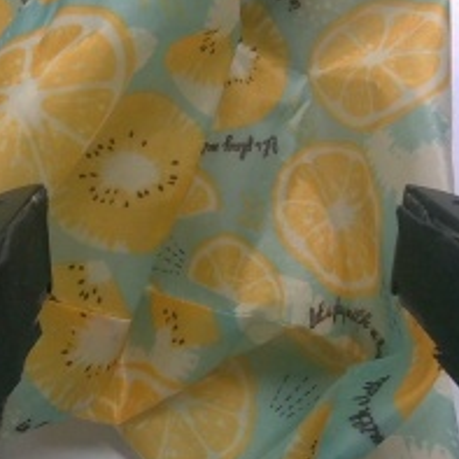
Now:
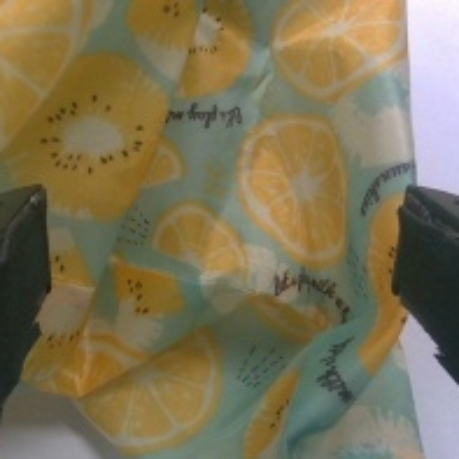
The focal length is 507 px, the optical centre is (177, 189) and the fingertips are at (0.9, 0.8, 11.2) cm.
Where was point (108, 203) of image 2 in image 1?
[144, 236]
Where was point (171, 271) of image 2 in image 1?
[207, 302]
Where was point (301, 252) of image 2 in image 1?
[337, 282]
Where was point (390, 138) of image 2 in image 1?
[428, 174]
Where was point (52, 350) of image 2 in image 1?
[90, 380]
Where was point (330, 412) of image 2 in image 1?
[359, 452]
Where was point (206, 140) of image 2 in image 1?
[241, 172]
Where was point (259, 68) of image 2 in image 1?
[296, 96]
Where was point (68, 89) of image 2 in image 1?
[108, 129]
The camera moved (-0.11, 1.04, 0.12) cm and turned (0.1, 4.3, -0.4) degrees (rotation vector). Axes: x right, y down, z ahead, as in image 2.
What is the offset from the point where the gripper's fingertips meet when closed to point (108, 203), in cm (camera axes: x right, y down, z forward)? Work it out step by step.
Match in image 1: (144, 236)
Lens distortion: small
Corrected for the turn = (144, 236) rotated by (-0.1, -4.3, 0.4) degrees = (105, 237)
Parallax in y = 237 − 203 = 34 px
Pixels from centre = 237 − 189 = 48 px
Depth = (focal length × move down − pixels from centre × move ahead) ÷ parallax = (507 × 1.04 − 48 × 0.12) ÷ 34 = (527.28 − 5.76) ÷ 34 = 521.52 ÷ 34 = 15.3 cm
Right of the camera = (x − centre x) × depth ÷ focal length = (108 − 177) × 15.3 ÷ 507 = -2.1 cm
Down from the camera = (y − centre y) × depth ÷ focal length = (203 − 189) × 15.3 ÷ 507 = 0.4 cm
Offset = (right, down, depth) − fingertips = (-2.1, 0.4, 15.3) − (0.9, 0.8, 11.2) = (-3.0, -0.4, 4.1) cm
Between the fingers? no
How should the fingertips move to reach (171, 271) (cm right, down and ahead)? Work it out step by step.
Match in image 1: (207, 302)
Lens distortion: small
Corrected for the turn = (207, 302) rotated by (-0.1, -4.3, 0.4) degrees = (168, 303)
Parallax in y = 303 − 271 = 32 px
Pixels from centre = 303 − 189 = 114 px
Depth = (focal length × move down − pixels from centre × move ahead) ÷ parallax = (507 × 1.04 − 114 × 0.12) ÷ 32 = (527.28 − 13.68) ÷ 32 = 513.6 ÷ 32 = 16.1 cm
Right of the camera = (x − centre x) × depth ÷ focal length = (171 − 177) × 16.1 ÷ 507 = -0.2 cm
Down from the camera = (y − centre y) × depth ÷ focal length = (271 − 189) × 16.1 ÷ 507 = 2.6 cm
Offset = (right, down, depth) − fingertips = (-0.2, 2.6, 16.1) − (0.9, 0.8, 11.2) = (-1.1, 1.8, 4.9) cm
Between the fingers? no
